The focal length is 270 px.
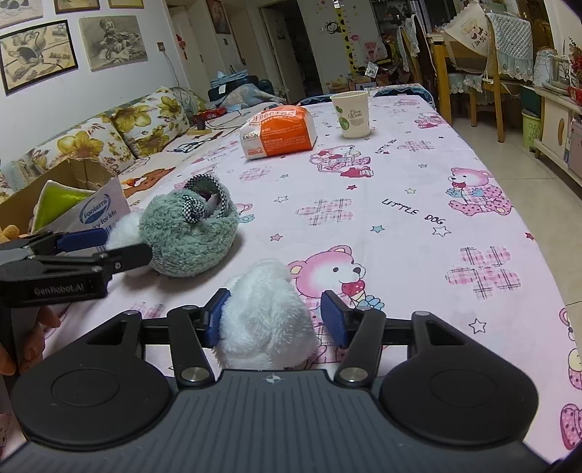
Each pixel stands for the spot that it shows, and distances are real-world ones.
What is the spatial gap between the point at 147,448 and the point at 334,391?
4.0 cm

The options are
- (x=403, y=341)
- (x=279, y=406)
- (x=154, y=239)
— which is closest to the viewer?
(x=279, y=406)

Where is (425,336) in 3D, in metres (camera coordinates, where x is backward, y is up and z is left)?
(-0.072, -0.031, -0.046)

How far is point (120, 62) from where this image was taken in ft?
4.27

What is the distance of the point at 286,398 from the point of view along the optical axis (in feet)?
0.17

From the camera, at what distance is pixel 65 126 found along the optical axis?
3.310 ft

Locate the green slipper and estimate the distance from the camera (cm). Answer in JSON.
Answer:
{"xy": [189, 236], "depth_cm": 18.9}

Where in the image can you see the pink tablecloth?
[400, 218]

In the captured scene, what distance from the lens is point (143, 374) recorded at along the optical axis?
0.174ft

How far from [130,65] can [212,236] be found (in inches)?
74.88

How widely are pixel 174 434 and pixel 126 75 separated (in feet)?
6.47

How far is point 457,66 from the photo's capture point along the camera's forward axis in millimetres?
1216

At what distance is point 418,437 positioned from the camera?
0.118 feet

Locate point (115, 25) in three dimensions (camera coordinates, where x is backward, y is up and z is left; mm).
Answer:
(-1183, 1401, 1065)

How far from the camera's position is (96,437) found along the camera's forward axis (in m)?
0.03

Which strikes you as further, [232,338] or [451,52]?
[451,52]

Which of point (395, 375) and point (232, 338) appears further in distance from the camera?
point (232, 338)

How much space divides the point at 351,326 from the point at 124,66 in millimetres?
1971

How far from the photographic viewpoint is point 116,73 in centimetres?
129.7
